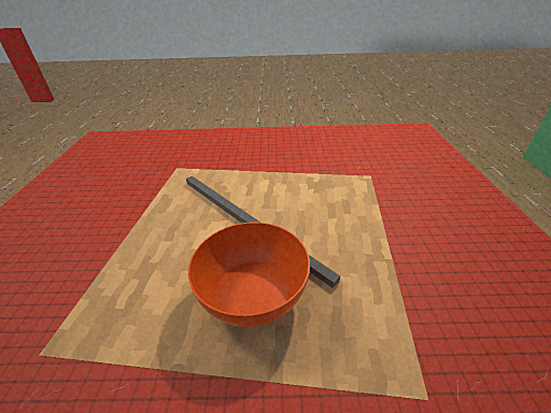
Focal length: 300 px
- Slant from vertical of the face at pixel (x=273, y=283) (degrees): 90
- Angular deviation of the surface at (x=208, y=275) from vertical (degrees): 33
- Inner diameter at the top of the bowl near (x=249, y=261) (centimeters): 9
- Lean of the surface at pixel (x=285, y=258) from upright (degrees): 33
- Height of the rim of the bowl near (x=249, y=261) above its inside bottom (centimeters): 4
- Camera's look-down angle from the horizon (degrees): 38
